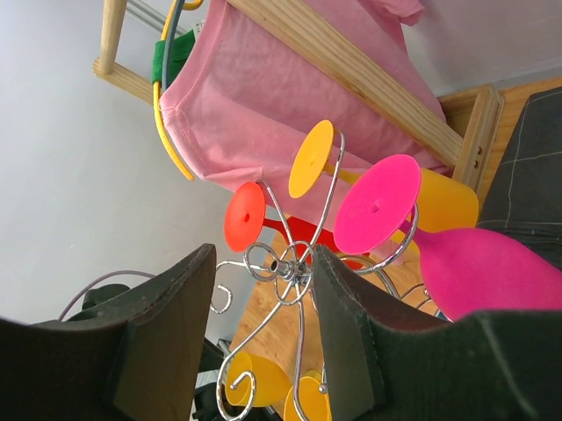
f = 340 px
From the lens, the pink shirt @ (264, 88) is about 0.395 meters away.
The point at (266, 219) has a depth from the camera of 0.351 meters.
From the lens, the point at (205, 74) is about 0.353 meters away.
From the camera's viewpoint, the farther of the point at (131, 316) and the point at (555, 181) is the point at (555, 181).
